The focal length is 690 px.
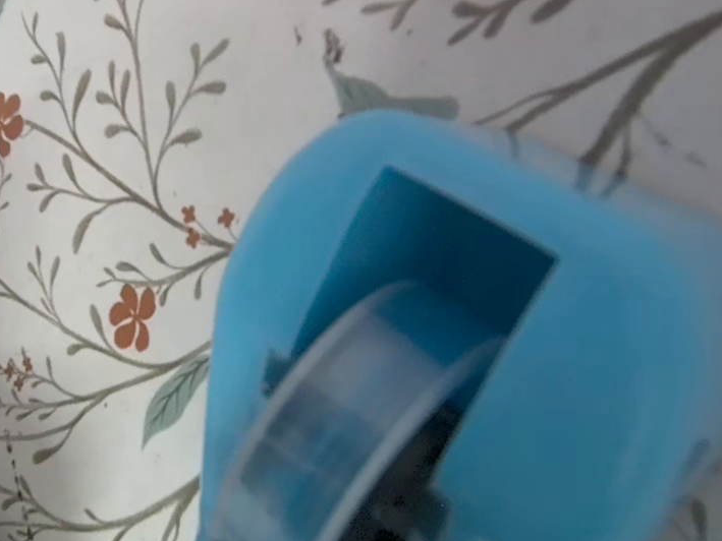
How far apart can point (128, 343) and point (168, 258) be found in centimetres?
2.2

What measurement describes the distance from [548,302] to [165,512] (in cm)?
11.0

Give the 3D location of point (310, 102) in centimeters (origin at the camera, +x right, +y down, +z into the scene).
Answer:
(-1.1, -3.1, 13.5)

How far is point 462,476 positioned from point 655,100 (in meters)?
0.06

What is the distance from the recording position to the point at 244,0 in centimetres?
14.3

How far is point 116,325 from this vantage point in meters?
0.16

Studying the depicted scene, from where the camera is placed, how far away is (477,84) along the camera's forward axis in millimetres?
120

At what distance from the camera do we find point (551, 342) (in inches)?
2.78

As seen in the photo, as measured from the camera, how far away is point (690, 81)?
107 millimetres

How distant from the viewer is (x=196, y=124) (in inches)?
5.82

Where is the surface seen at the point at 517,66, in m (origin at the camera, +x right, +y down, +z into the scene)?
(0.023, -0.030, 0.117)

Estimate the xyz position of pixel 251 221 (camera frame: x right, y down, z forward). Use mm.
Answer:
(-15, -6, 89)

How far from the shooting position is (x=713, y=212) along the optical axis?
0.342 ft

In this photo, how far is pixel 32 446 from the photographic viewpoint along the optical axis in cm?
17.1

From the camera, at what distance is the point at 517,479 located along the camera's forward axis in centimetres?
7.2
